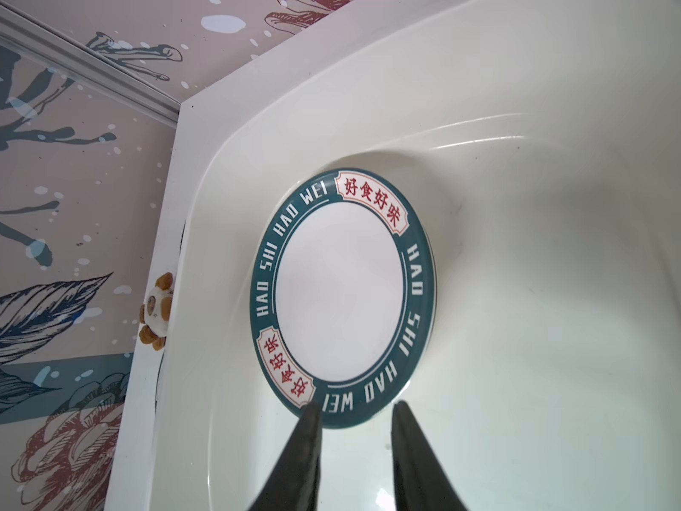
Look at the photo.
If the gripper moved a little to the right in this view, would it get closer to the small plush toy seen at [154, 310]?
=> No.
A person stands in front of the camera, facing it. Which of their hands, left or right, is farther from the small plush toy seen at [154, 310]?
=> Left.
